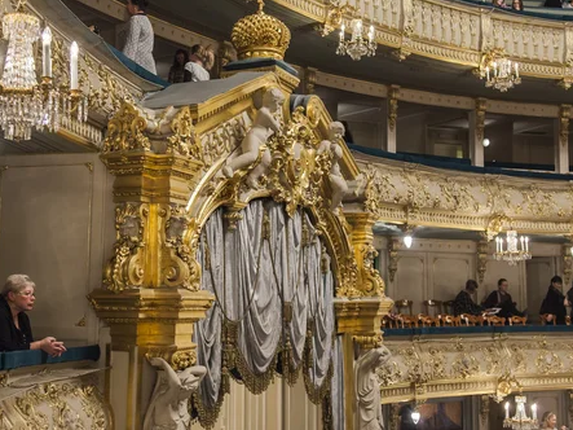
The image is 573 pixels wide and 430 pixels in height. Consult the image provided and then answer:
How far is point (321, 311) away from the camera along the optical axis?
34.5 ft

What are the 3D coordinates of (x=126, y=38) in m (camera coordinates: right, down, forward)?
(-1.70, -1.87, 9.36)

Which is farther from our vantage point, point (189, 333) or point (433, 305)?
point (433, 305)

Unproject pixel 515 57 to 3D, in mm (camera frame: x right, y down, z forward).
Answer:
(4930, -3387, 19320)

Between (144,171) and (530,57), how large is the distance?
1389cm

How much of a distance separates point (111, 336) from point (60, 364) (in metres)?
0.67

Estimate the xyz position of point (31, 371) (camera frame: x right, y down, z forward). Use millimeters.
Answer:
(-1921, 1175, 6669)

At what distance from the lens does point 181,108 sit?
7900mm

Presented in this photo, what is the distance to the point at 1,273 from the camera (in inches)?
305

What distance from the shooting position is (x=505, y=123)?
73.6 feet

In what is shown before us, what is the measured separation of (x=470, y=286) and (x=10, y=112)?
598 inches

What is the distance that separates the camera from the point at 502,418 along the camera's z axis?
20.7 m

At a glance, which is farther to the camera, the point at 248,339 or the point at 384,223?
the point at 384,223

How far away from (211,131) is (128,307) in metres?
2.02

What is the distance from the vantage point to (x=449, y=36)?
1830 centimetres

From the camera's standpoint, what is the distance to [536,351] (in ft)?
60.8

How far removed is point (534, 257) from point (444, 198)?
16.8ft

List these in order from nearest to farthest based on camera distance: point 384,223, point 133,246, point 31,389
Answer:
point 31,389 → point 133,246 → point 384,223

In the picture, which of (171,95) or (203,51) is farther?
(203,51)

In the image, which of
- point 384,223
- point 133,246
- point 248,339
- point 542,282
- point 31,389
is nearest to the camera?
point 31,389

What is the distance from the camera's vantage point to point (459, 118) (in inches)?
852

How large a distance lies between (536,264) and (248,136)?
1461cm

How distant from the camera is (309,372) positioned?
10.4 meters
